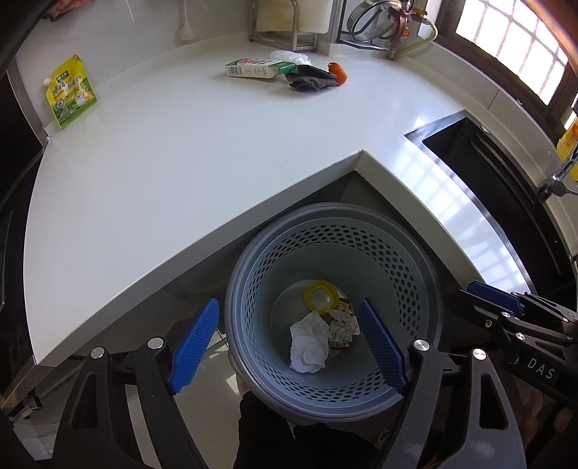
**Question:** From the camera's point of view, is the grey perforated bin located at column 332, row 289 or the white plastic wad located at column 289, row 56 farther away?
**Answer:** the grey perforated bin

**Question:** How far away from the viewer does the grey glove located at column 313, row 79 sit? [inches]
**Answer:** 10.5 inches

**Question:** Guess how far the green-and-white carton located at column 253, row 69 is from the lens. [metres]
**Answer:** 0.288 metres

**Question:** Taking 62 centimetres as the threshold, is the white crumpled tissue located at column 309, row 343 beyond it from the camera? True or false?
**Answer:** false

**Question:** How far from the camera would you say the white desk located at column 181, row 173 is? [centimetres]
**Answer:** 20.4 centimetres

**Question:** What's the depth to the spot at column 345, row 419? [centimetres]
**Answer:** 17.1 centimetres

